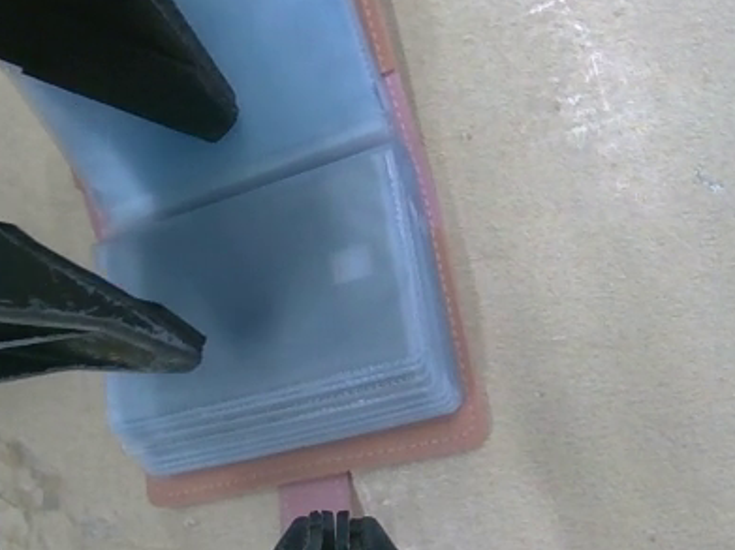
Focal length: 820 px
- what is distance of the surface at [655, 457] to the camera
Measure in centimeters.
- Roughly 19.5 centimeters.
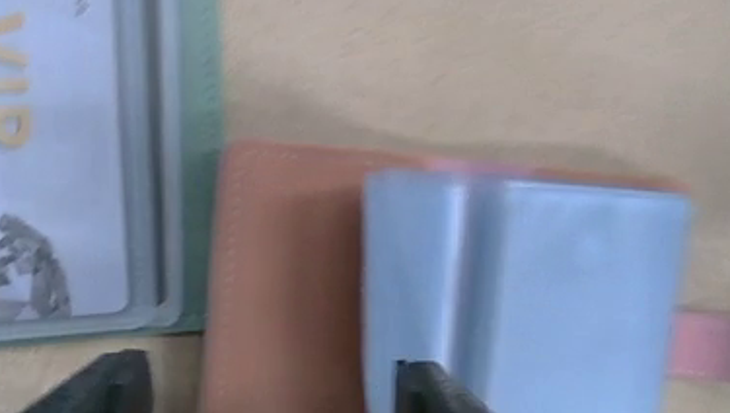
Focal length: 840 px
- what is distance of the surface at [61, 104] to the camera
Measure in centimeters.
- Roughly 16.8 centimeters.
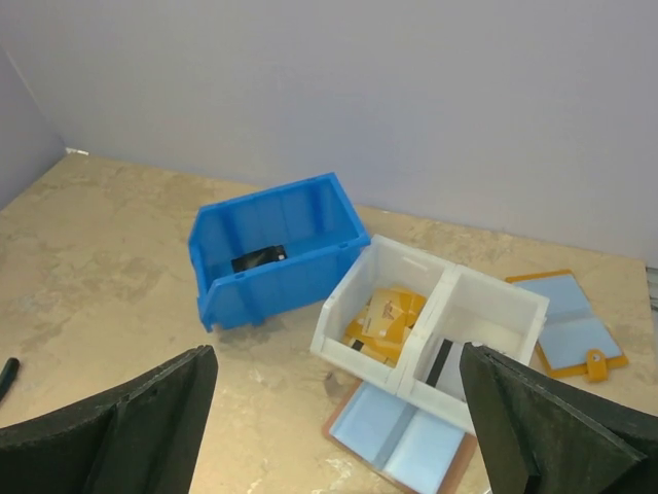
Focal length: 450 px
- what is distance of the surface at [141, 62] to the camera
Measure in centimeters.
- Roughly 74.3 centimeters.
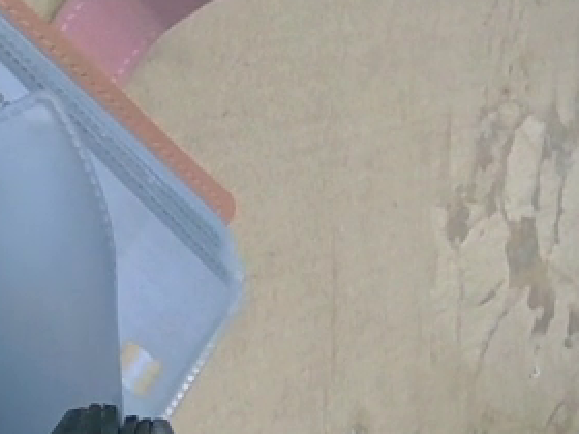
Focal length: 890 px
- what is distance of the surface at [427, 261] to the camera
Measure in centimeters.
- Roughly 29.6 centimeters.
